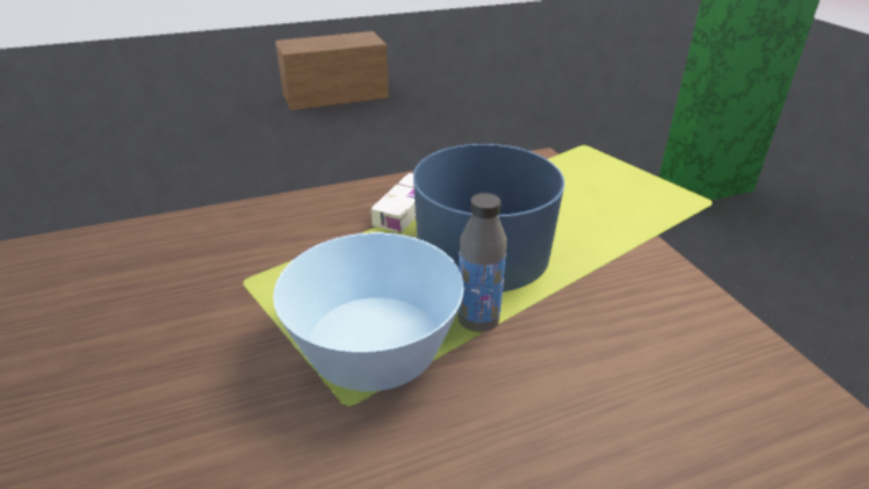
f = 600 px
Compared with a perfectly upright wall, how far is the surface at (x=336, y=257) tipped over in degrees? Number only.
17

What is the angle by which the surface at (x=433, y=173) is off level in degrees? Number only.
87

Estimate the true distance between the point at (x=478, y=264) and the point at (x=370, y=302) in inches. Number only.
6.4

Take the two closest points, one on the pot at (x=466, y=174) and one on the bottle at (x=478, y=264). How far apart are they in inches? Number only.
0.6

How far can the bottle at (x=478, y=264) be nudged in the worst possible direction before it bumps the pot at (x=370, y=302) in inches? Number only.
0.2

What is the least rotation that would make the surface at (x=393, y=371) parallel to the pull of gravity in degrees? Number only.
19

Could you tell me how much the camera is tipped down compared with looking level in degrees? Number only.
35

